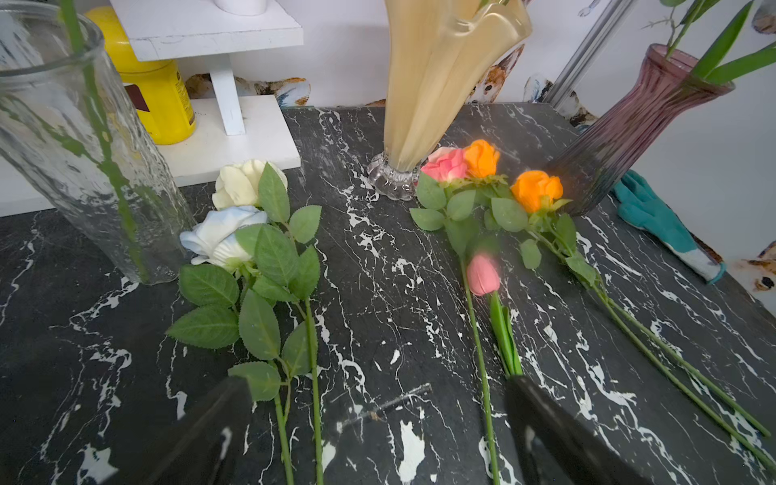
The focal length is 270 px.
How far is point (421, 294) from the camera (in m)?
0.325
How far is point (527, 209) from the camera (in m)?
0.418
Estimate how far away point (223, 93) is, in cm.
33.9
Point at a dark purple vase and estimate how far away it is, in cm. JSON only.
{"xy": [630, 126], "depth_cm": 36.1}
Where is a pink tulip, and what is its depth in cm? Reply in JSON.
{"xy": [483, 275], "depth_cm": 31.8}
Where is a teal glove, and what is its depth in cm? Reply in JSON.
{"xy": [655, 218], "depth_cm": 47.3}
